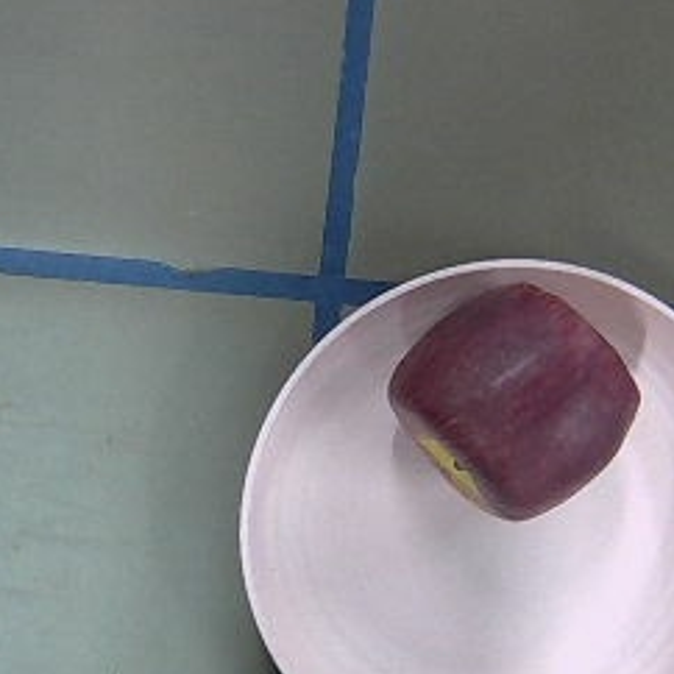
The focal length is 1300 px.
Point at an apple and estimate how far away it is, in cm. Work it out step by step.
Pixel: (519, 402)
Edge pixels: (438, 321), (592, 475)
Apparent span = √((592 − 438)² + (475 − 321)²) = 218 px
True span ≈ 7.2 cm
Distance = focal length × true span ÷ apparent span = 1300 × 7.2 ÷ 218 = 42.9 cm
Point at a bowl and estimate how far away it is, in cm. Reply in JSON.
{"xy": [477, 647], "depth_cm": 50.9}
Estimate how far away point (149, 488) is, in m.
0.502
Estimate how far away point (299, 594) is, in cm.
50.0
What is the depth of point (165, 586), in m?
0.509
